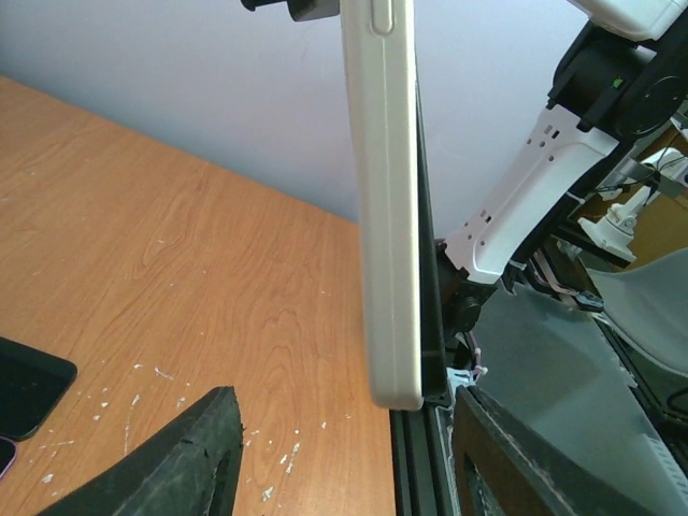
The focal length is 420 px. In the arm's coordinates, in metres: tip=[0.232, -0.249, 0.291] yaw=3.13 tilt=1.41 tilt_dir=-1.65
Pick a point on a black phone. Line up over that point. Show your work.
Black phone: pixel (37, 376)
Spot straight below the gripper: (346, 413)
Offset right in the image ≈ -0.153 m
Offset up in the image ≈ 0.161 m
Image right, in the arm's axes = (cos(yaw), sin(yaw)) = (cos(3.13), sin(3.13)) = (-1.000, 0.012)
Image up, in the arm's axes = (-sin(yaw), cos(yaw)) = (-0.012, -1.000)
Move = offset right × image right + offset up × image up = -0.153 × (-1.000, 0.012) + 0.161 × (-0.012, -1.000) = (0.151, -0.163) m
Target = tip + move = (0.232, -0.249) + (0.151, -0.163) = (0.383, -0.412) m
Length of the move = √(0.151² + (-0.163)²) = 0.222 m
Lined up before moving (within 0.02 m)? 0.222 ≥ 0.02, so no
